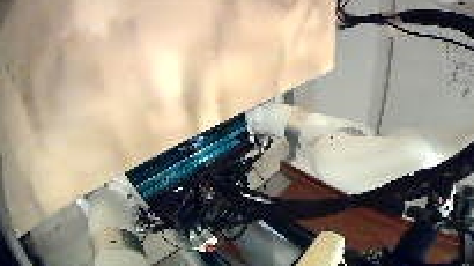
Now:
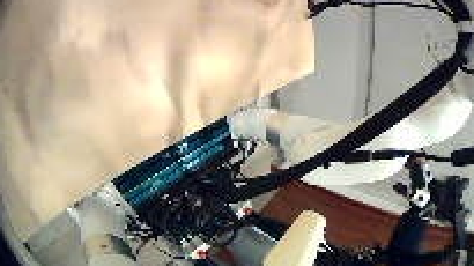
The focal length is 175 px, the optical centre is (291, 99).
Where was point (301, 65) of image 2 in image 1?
[322, 64]
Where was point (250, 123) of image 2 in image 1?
[269, 120]
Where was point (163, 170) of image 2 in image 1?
[176, 163]
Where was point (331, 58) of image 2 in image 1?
[351, 57]
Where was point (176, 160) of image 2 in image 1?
[190, 154]
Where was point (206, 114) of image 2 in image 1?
[223, 110]
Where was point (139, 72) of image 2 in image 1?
[155, 66]
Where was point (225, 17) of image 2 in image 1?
[246, 11]
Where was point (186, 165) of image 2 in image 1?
[199, 159]
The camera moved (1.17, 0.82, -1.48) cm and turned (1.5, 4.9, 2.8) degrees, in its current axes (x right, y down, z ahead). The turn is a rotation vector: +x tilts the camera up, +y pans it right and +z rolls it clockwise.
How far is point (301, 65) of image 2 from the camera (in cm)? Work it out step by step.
Same point in image 1: (322, 64)
Lens distortion: small
With the camera's turn undone = (322, 64) rotated by (-1.5, -4.9, -2.8) degrees = (305, 68)
Shift in x = 305 - 301 = 4 px, too small to triangulate
Depth: about 66.0 cm
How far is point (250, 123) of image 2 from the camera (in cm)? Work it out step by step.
Same point in image 1: (269, 120)
Lens distortion: small
With the camera's turn undone = (269, 120) rotated by (-1.5, -4.9, -2.8) degrees = (255, 126)
Shift in x = 255 - 250 = 5 px, too small to triangulate
Depth: about 44.2 cm
